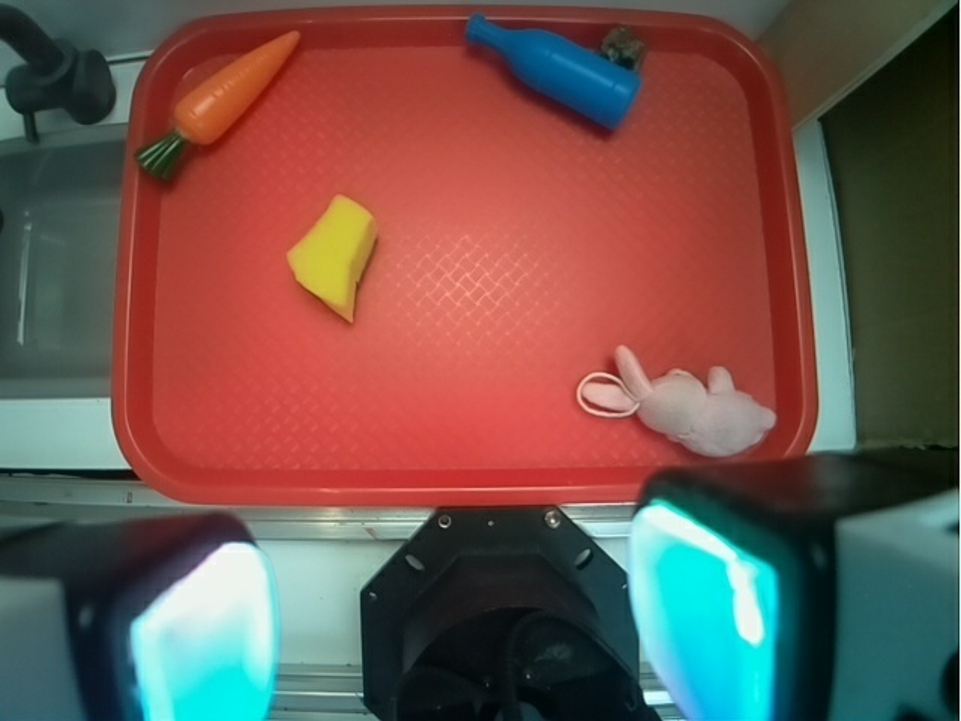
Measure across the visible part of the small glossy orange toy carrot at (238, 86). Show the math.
True span ≈ 12.7 cm
Opposite edges: (140, 166), (300, 38)
Span in pixels = sqrt((300 - 140)^2 + (166 - 38)^2) = 205 px
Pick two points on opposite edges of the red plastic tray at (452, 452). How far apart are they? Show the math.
True span ≈ 41.4 cm
Opposite edges: (119, 256), (804, 256)
Span in pixels = 804 - 119 = 685 px
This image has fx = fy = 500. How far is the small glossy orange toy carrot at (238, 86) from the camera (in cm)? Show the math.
Depth = focal length * true span / span in pixels = 500 * 12.7 / 205 = 31.0 cm
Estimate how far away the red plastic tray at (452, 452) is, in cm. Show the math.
Depth = focal length * true span / span in pixels = 500 * 41.4 / 685 = 30.2 cm
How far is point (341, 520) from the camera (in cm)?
28.7
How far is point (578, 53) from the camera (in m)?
0.29
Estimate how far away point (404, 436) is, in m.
0.29
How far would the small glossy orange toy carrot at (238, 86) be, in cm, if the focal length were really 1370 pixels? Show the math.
Depth = focal length * true span / span in pixels = 1370 * 12.7 / 205 = 84.9 cm
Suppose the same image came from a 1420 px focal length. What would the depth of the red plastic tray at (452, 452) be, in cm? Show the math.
Depth = focal length * true span / span in pixels = 1420 * 41.4 / 685 = 85.8 cm
